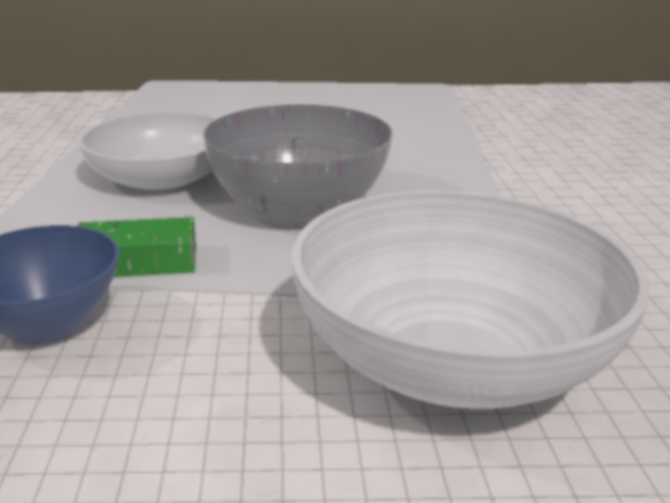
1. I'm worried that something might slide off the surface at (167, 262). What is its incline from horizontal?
90 deg
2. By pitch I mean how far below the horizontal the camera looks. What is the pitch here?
27 deg
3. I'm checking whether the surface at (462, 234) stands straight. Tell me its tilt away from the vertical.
27 deg
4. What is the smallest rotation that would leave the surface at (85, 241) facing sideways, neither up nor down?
18 deg
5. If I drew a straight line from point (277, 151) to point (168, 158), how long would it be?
3.6 in
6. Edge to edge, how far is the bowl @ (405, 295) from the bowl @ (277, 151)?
2.3 in
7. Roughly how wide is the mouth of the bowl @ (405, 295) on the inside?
5.9 in
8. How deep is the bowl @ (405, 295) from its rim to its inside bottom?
2.2 in
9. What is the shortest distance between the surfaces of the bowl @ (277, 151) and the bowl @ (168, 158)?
0.2 in
